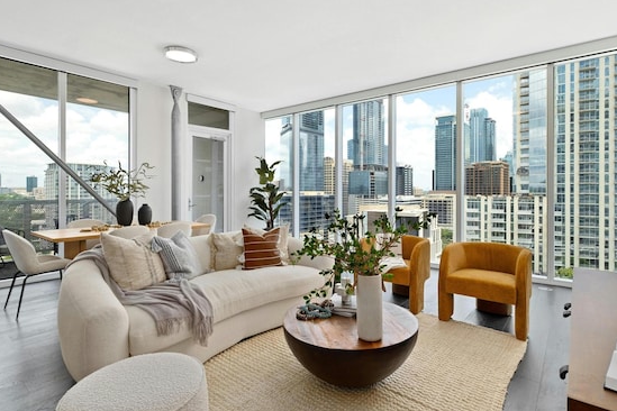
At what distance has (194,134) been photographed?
5.99 m

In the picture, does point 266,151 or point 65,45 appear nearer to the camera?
point 65,45

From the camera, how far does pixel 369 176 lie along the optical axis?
5697mm

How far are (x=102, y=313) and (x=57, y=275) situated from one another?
3.56 metres

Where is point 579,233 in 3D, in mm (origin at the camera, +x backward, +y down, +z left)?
(-3951, 319, -3129)

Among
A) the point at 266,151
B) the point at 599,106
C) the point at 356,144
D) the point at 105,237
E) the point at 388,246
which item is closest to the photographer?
the point at 388,246

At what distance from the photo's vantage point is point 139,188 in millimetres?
4441

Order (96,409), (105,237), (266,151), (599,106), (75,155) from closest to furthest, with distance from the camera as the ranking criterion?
(96,409)
(105,237)
(599,106)
(75,155)
(266,151)

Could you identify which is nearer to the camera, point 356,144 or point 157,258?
point 157,258

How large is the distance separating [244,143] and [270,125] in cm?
75

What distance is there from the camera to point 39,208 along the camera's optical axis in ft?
14.4

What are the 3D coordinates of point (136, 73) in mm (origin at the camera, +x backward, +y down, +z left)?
(-4848, -1828, 2380)

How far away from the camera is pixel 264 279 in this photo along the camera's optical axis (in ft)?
9.12

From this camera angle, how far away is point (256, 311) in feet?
8.88

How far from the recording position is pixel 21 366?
2.27 meters

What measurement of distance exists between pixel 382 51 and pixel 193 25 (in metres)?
2.06

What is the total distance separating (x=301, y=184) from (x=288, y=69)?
254 centimetres

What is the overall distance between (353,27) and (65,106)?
377cm

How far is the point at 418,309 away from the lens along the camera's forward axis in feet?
10.2

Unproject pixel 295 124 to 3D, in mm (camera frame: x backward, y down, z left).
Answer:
(-6713, -1574, 259)

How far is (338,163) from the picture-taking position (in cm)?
609

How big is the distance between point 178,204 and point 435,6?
426 centimetres

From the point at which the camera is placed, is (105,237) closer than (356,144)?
Yes
